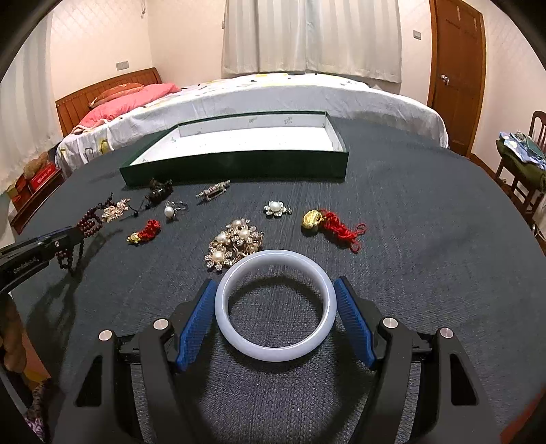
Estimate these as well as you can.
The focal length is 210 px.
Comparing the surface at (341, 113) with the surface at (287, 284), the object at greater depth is the surface at (341, 113).
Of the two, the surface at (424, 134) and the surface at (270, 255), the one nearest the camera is the surface at (270, 255).
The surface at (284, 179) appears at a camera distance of 9 inches.
